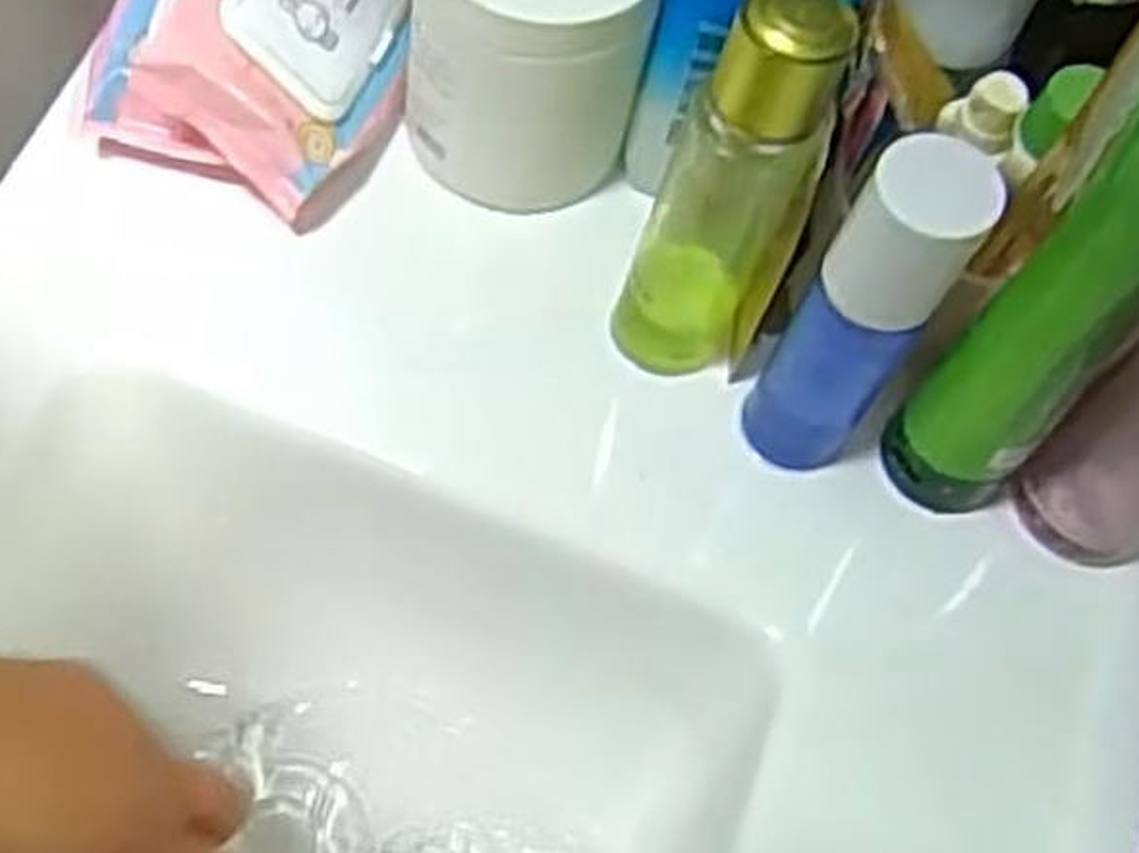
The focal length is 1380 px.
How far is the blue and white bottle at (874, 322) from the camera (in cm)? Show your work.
Opposite edges: (969, 144), (759, 458)
True size ≈ 12.6 cm
Size in the image = √((969 - 759)² + (458 - 144)²) = 378 px
Depth = focal length × true size / size in the image = 1380 × 12.6 / 378 = 46.0 cm
